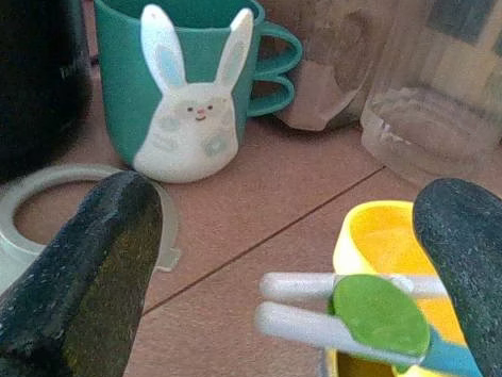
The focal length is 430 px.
Which is nearer in depth, the teal bunny cup at 185,75 or the green spoon at 377,313?
green spoon
How wide is the green spoon at 377,313, for grasping purposes? I need it in cm. Number only.
2.6
